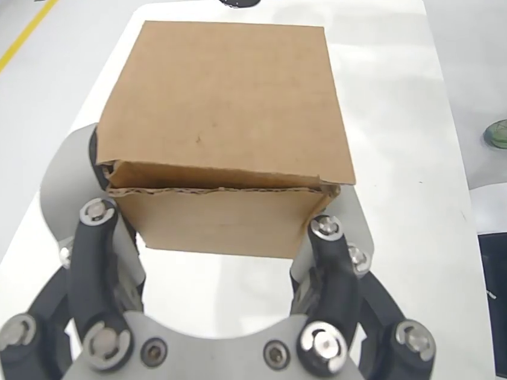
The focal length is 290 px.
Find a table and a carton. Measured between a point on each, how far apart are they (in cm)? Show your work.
Table: at (398, 130), depth ≈ 39.1 cm
Carton: at (225, 102), depth ≈ 9.8 cm
Gap in the image plane ≈ 25.0 cm
Depth gap = 39.1 - 9.8 = 29.3 cm
Total distance = √(gap in the image plane² + depth gap²) = √(25.0² + 29.3²) = 38.5 cm
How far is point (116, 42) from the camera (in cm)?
173.8
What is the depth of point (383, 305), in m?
0.079
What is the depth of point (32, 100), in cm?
158.8
